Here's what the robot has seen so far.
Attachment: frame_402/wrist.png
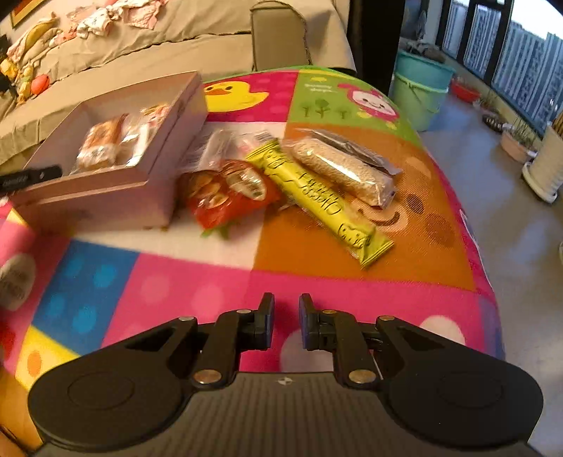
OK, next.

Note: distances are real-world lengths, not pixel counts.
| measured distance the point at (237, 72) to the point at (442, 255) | 78.1 centimetres |
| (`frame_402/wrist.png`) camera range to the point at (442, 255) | 19.1 centimetres |
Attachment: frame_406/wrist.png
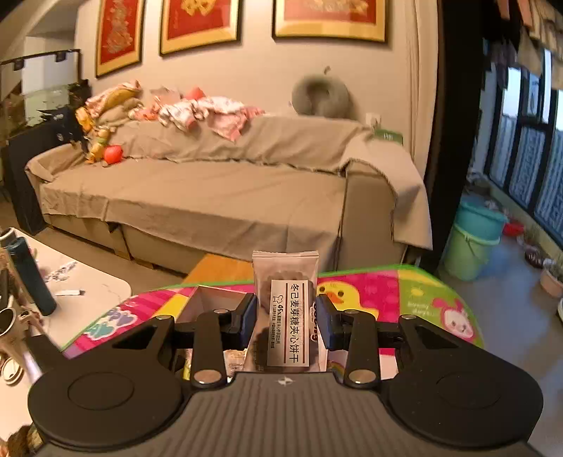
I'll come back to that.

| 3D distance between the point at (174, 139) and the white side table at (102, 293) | 128.0 centimetres |
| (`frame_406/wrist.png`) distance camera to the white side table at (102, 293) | 57.5 centimetres |
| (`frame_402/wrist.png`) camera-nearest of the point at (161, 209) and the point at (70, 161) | the point at (161, 209) |
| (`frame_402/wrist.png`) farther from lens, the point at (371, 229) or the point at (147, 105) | the point at (147, 105) |
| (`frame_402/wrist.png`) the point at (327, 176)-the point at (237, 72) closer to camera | the point at (327, 176) |
